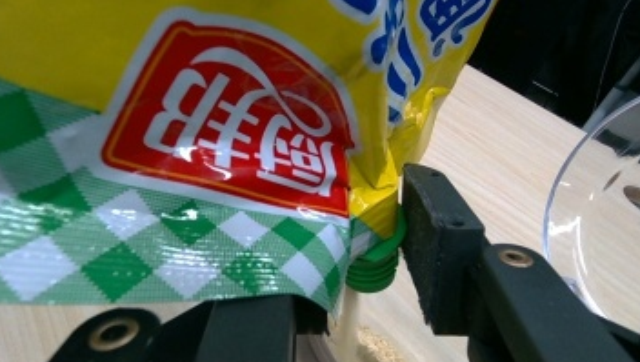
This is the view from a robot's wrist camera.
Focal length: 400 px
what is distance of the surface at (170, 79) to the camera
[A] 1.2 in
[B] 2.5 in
[B]
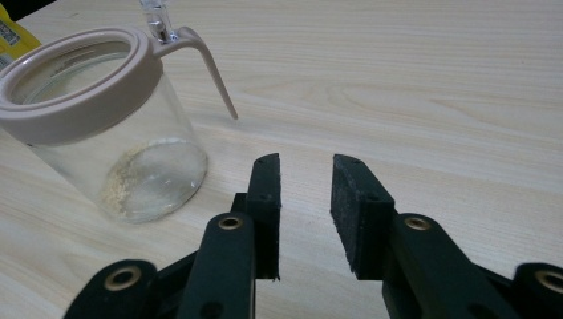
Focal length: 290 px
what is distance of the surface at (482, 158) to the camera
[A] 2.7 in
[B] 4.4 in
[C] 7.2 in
[C]
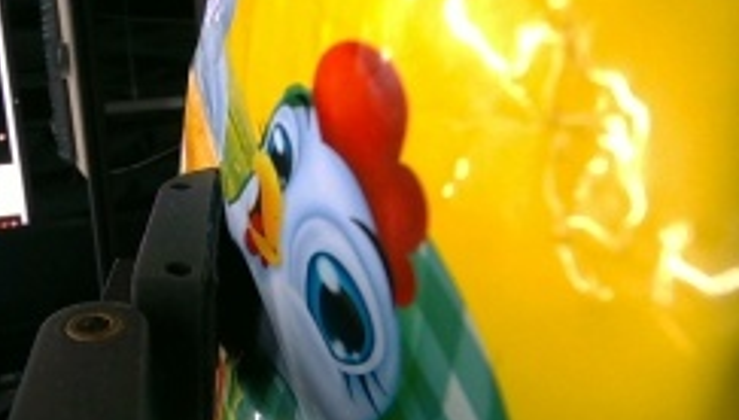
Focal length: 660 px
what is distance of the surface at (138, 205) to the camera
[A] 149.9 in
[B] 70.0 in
[B]
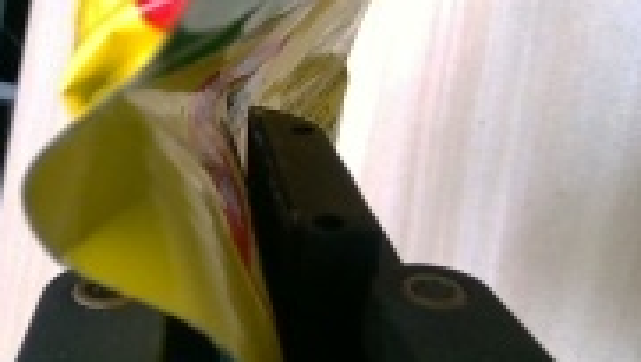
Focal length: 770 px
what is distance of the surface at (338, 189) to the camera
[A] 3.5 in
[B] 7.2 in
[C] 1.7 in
[A]
